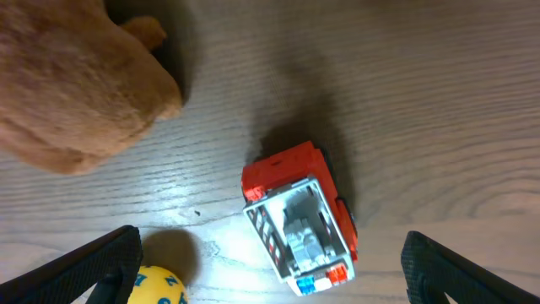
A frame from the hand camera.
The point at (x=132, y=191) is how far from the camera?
21.4 cm

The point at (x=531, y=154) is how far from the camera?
20.3 cm

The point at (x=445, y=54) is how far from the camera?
18.2 cm

